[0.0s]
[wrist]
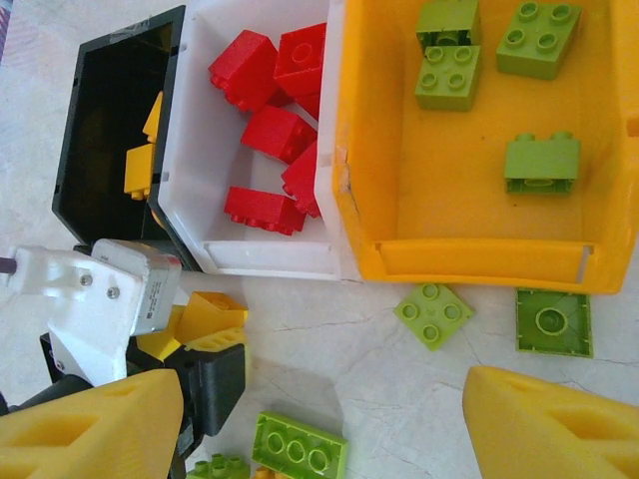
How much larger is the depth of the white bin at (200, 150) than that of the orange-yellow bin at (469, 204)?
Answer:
Around 3.4 cm, I think.
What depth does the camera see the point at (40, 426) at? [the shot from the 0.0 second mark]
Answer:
Approximately 6.8 cm.
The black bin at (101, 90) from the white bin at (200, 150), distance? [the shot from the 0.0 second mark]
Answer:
Roughly 13.8 cm in a straight line.
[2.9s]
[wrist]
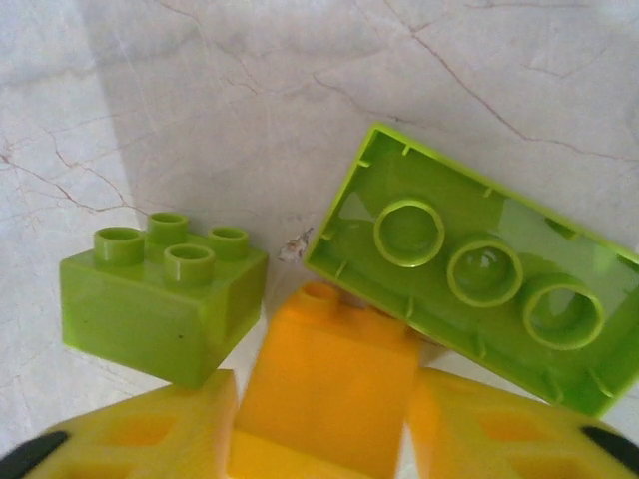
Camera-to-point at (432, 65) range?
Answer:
Maybe 7.7 cm.
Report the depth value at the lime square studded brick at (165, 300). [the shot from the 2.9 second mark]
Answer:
7.0 cm or so.
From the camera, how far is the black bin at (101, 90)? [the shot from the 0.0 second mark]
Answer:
The depth is 32.7 cm.
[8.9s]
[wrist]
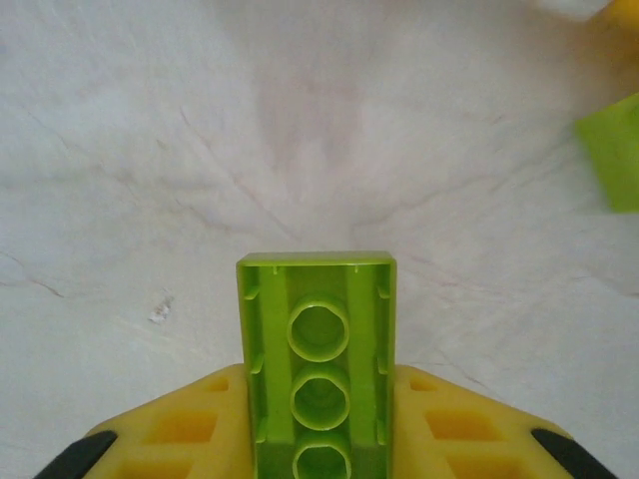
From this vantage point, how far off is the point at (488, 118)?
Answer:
Somewhere near 12.5 cm.
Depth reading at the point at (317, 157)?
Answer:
The point at (317, 157) sits about 12.9 cm away.
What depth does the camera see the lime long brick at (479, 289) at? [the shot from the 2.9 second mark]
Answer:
Looks like 7.5 cm.
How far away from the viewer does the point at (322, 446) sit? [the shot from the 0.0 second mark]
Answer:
24.2 cm or so.
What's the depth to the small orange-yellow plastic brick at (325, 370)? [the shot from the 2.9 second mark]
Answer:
It's about 8.0 cm away.
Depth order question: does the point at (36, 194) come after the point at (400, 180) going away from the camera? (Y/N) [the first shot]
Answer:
Y
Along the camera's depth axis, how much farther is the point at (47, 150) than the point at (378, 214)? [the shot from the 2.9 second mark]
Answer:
Close to 3.0 cm.
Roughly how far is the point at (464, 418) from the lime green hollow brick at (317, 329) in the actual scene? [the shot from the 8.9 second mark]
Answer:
3.2 cm
